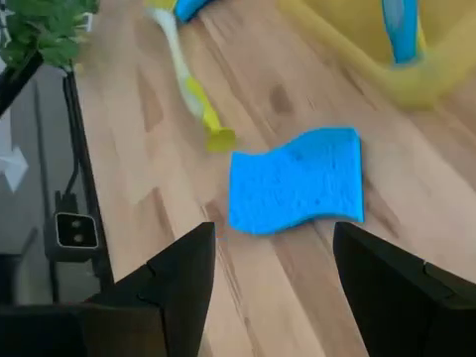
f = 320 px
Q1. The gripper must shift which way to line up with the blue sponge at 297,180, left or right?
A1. right

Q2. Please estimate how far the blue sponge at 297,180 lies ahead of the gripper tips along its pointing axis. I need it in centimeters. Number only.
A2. 13.3

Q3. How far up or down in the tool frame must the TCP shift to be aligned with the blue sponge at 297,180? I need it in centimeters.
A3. down: 3.3

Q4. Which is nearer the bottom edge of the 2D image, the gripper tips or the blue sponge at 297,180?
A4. the gripper tips

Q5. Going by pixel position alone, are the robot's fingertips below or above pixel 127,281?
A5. above

